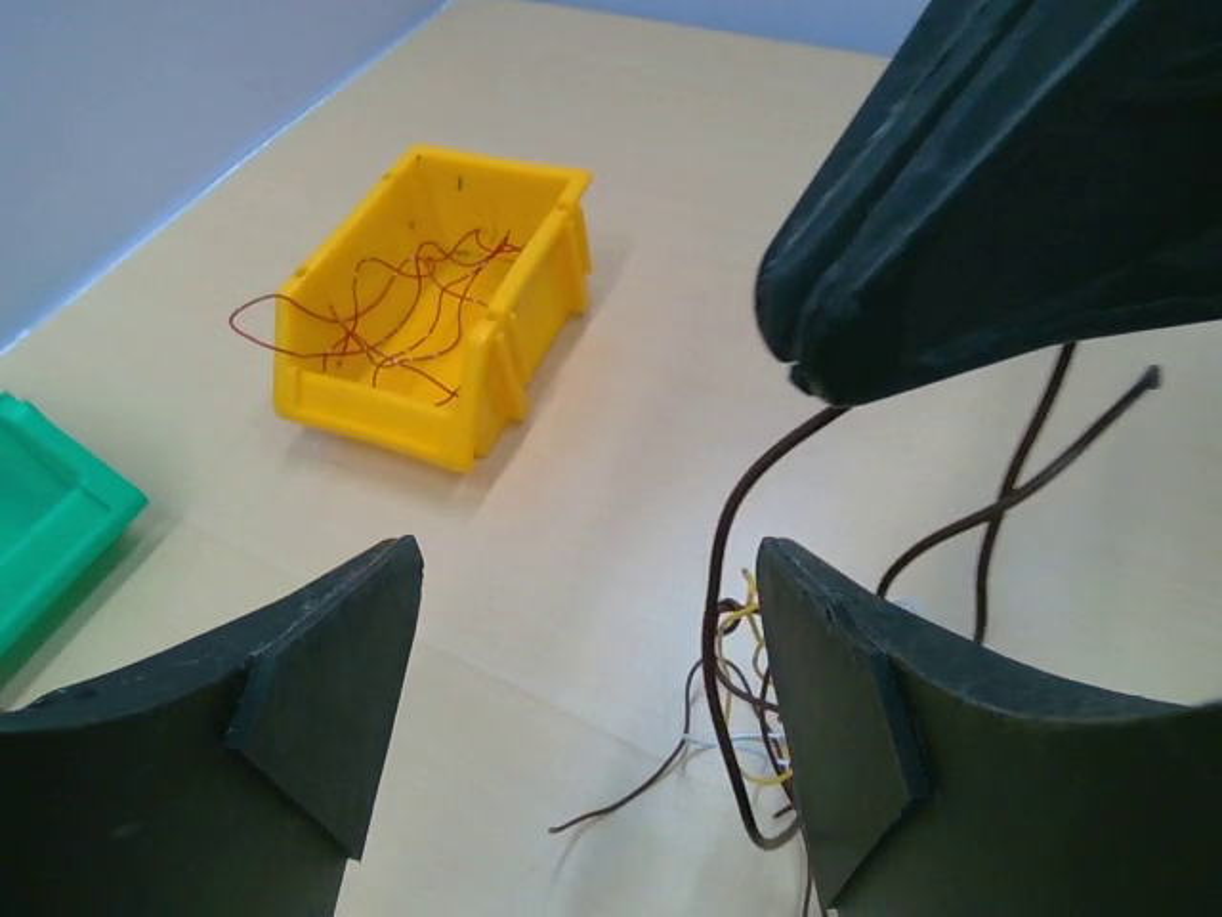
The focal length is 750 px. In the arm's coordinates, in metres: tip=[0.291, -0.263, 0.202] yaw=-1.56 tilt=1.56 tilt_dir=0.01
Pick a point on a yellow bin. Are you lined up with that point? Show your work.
Yellow bin: pixel (422, 316)
Going straight down, the gripper lands at: (649, 803)
Error right in the picture: about -0.132 m
Error up in the picture: about 0.285 m
Picture right, in the arm's axes = (cos(yaw), sin(yaw)) = (cos(-1.56), sin(-1.56)) = (0.011, -1.000)
Picture up, in the arm's axes = (-sin(yaw), cos(yaw)) = (1.000, 0.011)
Move = error right * picture right + error up * picture up = -0.132 * (0.011, -1.000) + 0.285 * (1.000, 0.011) = (0.284, 0.135) m
New position = tip + move = (0.291, -0.263) + (0.284, 0.135) = (0.575, -0.128) m
Distance to move = sqrt(0.284^2 + 0.135^2) = 0.314 m
Lined up (within 0.02 m)? 0.314 >= 0.02, so no
